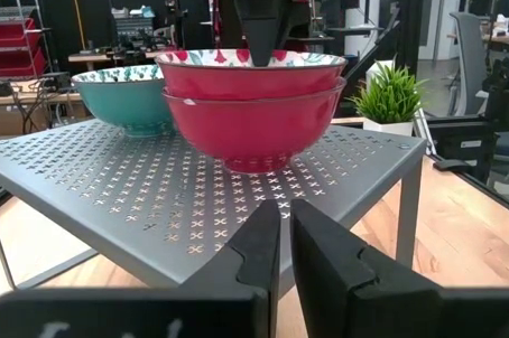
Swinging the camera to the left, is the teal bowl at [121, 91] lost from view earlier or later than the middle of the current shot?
later
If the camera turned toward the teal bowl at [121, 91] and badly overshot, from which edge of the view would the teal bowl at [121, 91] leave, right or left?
right
